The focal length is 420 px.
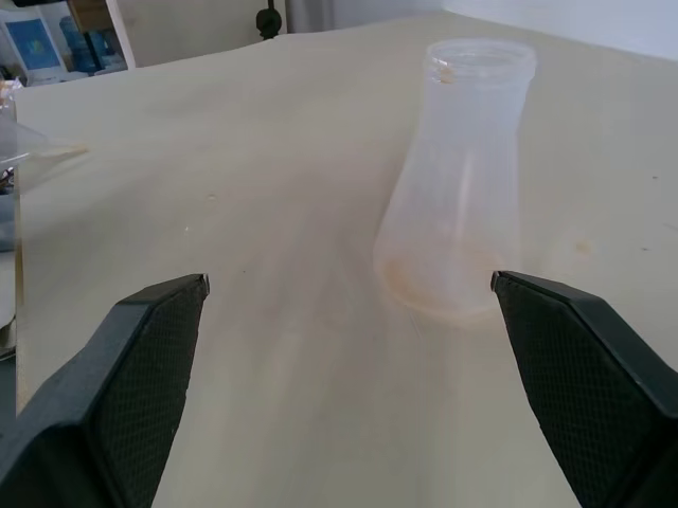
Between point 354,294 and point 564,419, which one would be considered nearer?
point 564,419

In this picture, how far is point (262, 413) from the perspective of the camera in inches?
7.41

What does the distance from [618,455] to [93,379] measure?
0.077m

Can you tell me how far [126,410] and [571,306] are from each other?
75mm

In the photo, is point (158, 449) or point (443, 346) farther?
point (443, 346)

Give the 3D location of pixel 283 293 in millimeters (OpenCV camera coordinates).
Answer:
(-29, 24, 250)

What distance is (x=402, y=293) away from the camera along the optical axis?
0.795 ft

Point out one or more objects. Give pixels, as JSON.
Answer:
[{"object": "table", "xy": [265, 128]}, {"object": "empty bottle", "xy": [462, 179]}]

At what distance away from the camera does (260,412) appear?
18.9cm

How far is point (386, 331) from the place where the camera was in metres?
0.223

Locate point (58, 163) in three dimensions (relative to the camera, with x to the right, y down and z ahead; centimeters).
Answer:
(-26.8, -8.8, 40.5)

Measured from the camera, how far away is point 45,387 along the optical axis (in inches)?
2.29

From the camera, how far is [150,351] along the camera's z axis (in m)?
0.070

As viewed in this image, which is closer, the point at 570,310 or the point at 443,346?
the point at 570,310

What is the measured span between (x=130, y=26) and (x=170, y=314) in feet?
3.318

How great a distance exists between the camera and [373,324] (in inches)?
8.96

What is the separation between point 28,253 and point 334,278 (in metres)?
0.223

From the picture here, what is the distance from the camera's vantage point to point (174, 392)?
0.257 ft
